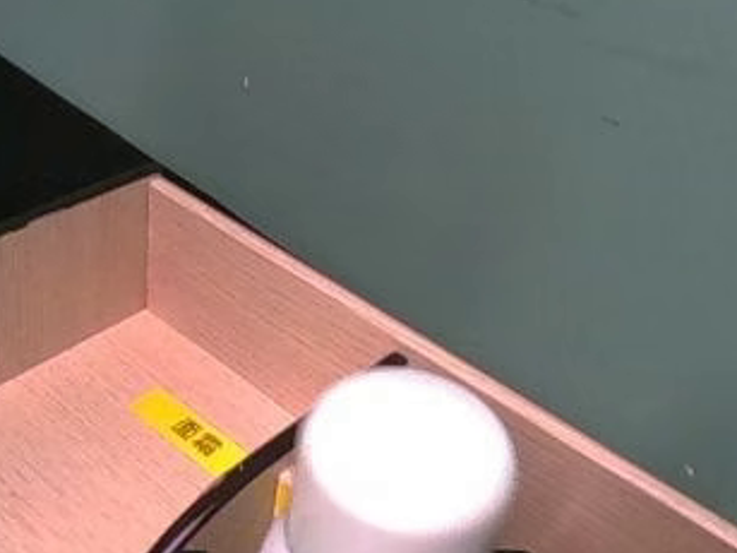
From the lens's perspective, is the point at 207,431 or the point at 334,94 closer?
the point at 207,431

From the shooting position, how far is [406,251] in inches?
18.73

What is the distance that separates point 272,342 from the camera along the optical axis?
0.295 metres

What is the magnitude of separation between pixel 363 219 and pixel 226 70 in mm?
116

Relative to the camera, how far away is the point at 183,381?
0.306m

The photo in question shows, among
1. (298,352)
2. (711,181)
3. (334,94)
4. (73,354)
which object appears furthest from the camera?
(334,94)

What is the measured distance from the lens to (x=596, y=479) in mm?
234

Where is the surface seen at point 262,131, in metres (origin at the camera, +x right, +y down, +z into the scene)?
(-0.058, -0.079, 0.516)

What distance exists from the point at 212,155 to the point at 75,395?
0.282 metres

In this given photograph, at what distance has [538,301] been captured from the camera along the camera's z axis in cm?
43.3

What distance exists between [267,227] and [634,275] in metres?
0.224

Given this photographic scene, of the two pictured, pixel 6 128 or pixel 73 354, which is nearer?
pixel 73 354

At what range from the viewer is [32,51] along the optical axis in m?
0.647

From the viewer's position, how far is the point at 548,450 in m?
0.241

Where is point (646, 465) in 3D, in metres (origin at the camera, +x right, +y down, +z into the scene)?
(0.123, 0.084, 0.427)

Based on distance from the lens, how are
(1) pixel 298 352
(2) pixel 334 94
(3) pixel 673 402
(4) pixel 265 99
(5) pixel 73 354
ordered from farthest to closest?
1. (4) pixel 265 99
2. (2) pixel 334 94
3. (3) pixel 673 402
4. (5) pixel 73 354
5. (1) pixel 298 352

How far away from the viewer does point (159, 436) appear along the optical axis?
0.286 metres

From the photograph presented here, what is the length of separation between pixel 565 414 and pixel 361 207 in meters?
0.144

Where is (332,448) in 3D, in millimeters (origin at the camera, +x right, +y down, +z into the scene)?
(-5, 25, 139)

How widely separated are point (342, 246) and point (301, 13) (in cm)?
12.2

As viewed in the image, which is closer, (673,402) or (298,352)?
(298,352)

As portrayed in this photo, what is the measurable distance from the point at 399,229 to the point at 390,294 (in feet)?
0.129

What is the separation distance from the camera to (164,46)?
21.50 inches
